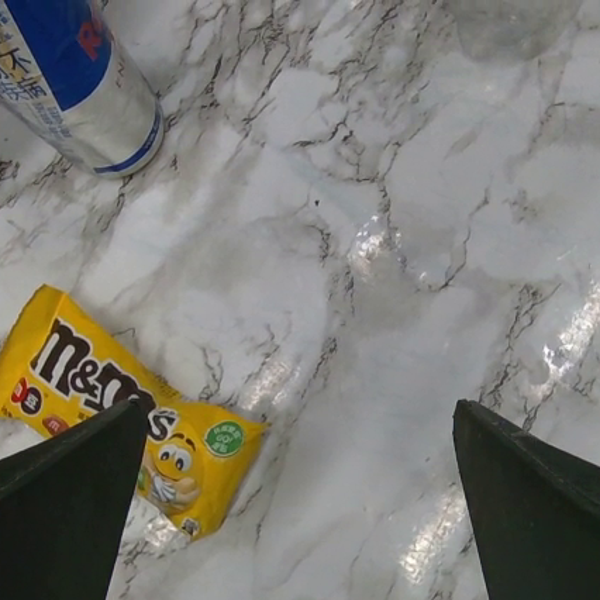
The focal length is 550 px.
Suppose a robot must pull the yellow candy bag at x=61, y=372, not push it, so it ends up further off-centre in the image. Which side of the yellow candy bag at x=61, y=372 should the gripper hold, left or right?
A: left B: right
Answer:
A
Before grasping, the arm should get the yellow candy bag at x=61, y=372 into the image centre. Should the camera yaw right or left?
A: right B: left
Answer:
B
